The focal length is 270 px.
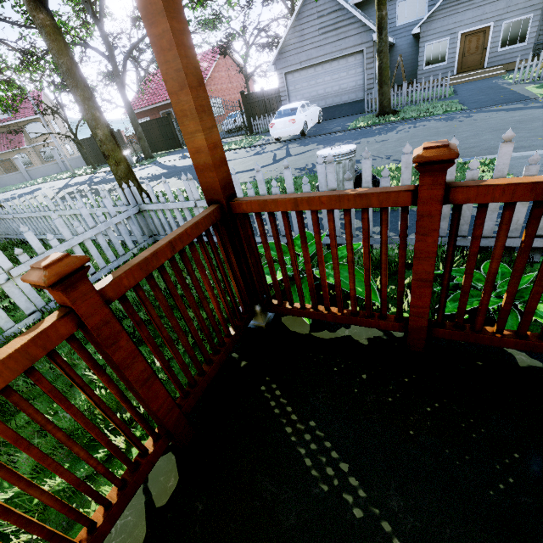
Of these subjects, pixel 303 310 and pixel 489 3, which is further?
pixel 489 3

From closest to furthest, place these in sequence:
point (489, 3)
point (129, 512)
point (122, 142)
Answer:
point (129, 512), point (489, 3), point (122, 142)

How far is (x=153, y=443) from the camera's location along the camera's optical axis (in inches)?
48.7

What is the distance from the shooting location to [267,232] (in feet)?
15.1

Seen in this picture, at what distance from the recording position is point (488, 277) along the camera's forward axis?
1192 millimetres

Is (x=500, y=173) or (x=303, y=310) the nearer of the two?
(x=303, y=310)

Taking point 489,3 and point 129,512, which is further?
point 489,3

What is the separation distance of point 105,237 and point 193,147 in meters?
5.14

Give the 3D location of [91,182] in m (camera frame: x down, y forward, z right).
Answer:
(-5.53, 16.94, -11.25)

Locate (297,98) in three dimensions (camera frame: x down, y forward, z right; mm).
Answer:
(-11675, 18359, 1750)

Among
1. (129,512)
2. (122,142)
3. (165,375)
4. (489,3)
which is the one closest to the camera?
(129,512)

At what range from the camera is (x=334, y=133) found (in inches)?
505

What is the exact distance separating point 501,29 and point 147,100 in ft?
94.1

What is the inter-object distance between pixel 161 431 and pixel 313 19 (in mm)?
21132

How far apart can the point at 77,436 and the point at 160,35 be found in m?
2.55

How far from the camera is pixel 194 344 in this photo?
2553 millimetres

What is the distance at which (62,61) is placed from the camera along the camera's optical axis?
646 centimetres

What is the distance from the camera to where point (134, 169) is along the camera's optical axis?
18219 millimetres

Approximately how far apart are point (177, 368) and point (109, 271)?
2669 millimetres

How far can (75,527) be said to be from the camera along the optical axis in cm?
151

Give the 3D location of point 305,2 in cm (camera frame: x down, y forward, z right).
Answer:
(-1520, 1537, 190)

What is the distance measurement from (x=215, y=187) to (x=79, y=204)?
11.0ft

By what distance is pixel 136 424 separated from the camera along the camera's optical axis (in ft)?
6.47
